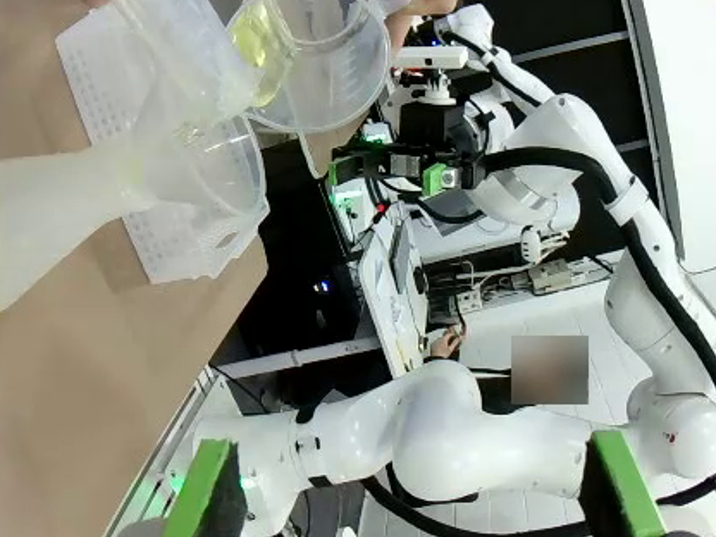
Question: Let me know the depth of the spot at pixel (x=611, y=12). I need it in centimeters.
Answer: I'd estimate 391.5 centimeters.

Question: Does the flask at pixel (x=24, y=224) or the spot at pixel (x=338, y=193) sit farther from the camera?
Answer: I'd go with the spot at pixel (x=338, y=193).

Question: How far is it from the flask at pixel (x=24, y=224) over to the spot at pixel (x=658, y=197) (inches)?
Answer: Somewhere around 191.8 inches.

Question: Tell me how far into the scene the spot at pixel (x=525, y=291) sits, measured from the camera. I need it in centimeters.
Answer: 475.9 centimeters from the camera.

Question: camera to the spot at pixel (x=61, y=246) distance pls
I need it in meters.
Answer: About 0.353 meters from the camera.

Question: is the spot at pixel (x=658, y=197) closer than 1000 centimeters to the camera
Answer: yes

